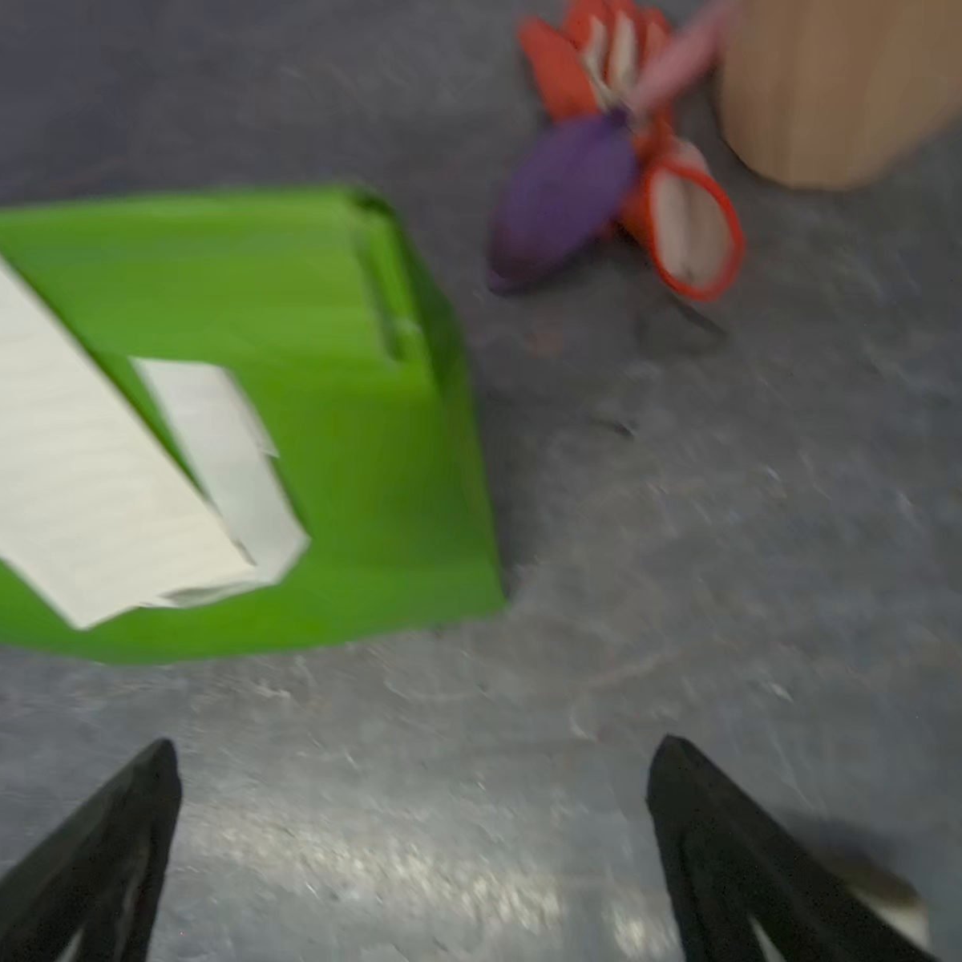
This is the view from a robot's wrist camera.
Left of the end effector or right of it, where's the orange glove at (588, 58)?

right

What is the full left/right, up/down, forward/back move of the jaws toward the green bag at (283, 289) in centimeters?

2.8 centimetres to the left, 6.9 centimetres up, 5.2 centimetres forward

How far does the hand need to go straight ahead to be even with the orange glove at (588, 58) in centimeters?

33.0 centimetres

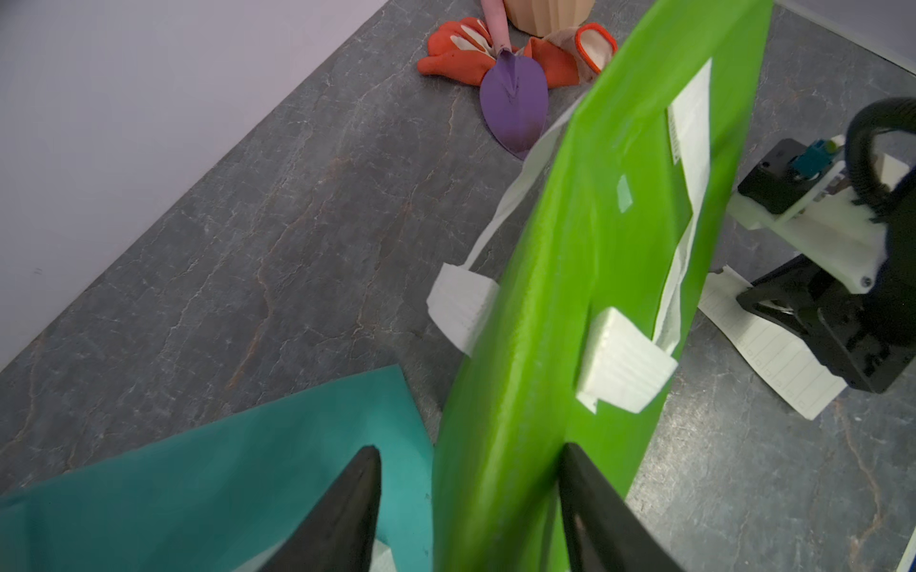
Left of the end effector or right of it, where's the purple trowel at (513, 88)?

right

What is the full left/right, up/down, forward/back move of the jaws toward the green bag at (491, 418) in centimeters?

0.7 centimetres to the right, 2.7 centimetres up, 0.8 centimetres back

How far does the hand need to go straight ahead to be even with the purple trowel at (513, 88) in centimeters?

32.6 centimetres

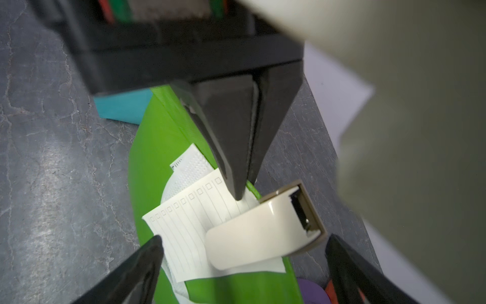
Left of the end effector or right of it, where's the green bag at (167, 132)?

left

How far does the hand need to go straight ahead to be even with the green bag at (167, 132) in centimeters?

6.0 centimetres

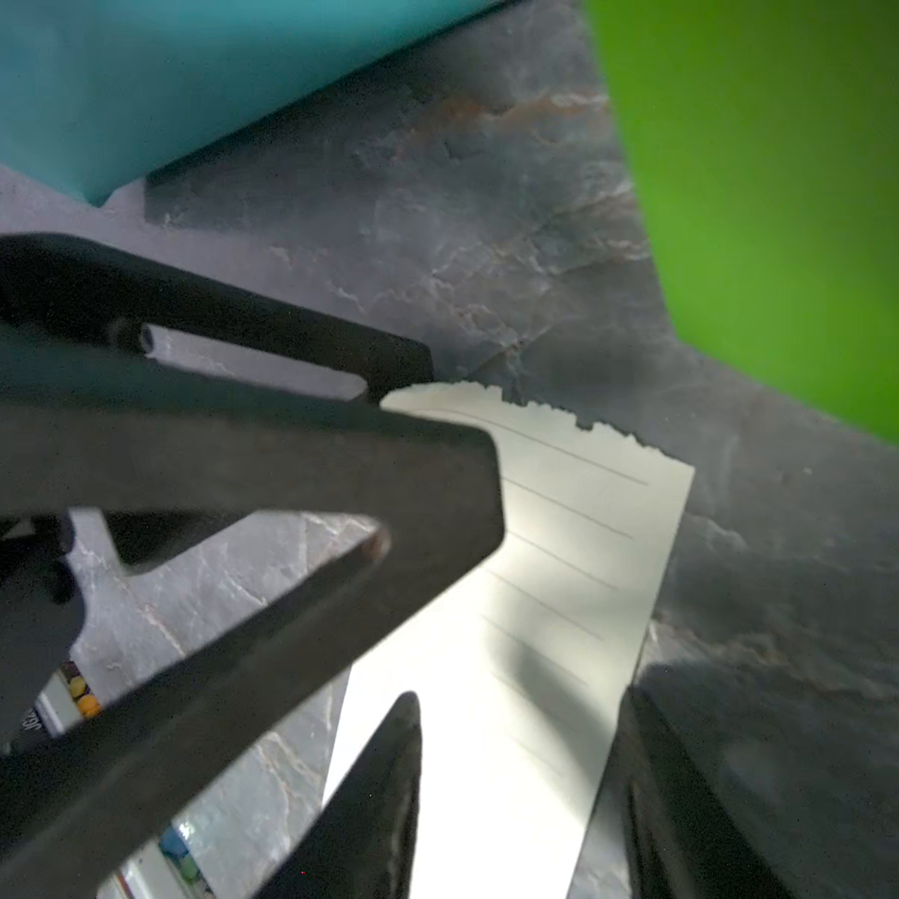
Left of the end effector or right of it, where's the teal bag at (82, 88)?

left

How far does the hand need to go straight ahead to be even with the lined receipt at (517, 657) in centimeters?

1.7 centimetres

